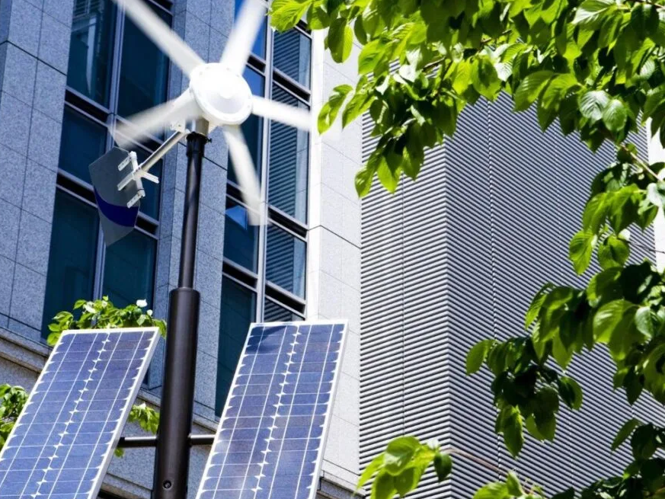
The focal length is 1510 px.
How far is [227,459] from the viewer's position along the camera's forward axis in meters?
10.1

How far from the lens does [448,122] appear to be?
9718 millimetres

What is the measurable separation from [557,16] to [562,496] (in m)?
2.80

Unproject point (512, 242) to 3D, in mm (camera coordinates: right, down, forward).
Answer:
(3592, -137, 30089)

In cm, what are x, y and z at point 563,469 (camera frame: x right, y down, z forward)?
(445, 424, 2899)

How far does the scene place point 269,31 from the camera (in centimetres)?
2966

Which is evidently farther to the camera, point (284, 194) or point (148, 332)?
point (284, 194)

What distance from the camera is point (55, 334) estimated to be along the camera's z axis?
586 inches

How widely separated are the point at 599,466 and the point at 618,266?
73.5 ft

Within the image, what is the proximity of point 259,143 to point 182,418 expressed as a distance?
67.2 feet

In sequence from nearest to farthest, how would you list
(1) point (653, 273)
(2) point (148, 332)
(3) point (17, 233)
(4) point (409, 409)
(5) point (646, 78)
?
(1) point (653, 273) < (5) point (646, 78) < (2) point (148, 332) < (3) point (17, 233) < (4) point (409, 409)

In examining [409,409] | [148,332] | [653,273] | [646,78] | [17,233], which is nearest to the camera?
[653,273]

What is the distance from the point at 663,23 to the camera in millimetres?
8327

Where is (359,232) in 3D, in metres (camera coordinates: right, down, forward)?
(0.53, -0.33, 29.81)

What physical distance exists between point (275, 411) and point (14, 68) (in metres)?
13.8

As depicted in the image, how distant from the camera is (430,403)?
27047 mm

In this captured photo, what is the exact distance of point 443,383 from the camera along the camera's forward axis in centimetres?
2701

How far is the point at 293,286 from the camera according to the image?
2784cm

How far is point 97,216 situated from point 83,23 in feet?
10.8

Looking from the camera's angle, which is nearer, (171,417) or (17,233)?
(171,417)

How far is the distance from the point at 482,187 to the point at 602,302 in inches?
872

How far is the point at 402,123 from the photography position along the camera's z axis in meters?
9.61

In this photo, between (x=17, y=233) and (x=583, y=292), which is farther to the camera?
(x=17, y=233)
